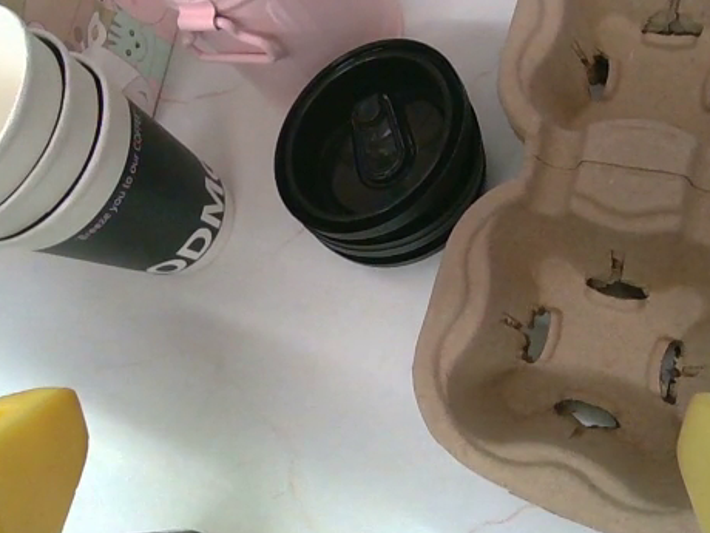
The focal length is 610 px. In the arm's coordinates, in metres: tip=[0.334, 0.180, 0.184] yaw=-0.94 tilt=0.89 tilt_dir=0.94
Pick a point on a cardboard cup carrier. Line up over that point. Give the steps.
Cardboard cup carrier: pixel (641, 220)
Spot straight below the gripper: (507, 430)
Error right in the image ≈ 0.048 m
Error up in the image ≈ 0.062 m
Image right, in the arm's axes = (cos(yaw), sin(yaw)) = (cos(-0.94), sin(-0.94)) = (0.590, -0.808)
Image up, in the arm's axes = (-sin(yaw), cos(yaw)) = (0.808, 0.590)
Move = error right × image right + error up × image up = 0.048 × (0.590, -0.808) + 0.062 × (0.808, 0.590) = (0.078, -0.002) m
Target = tip + move = (0.334, 0.180) + (0.078, -0.002) = (0.412, 0.178) m
Length of the move = √(0.078² + (-0.002)²) = 0.078 m
Lined up already (within 0.02 m)? 0.078 ≥ 0.02, so no
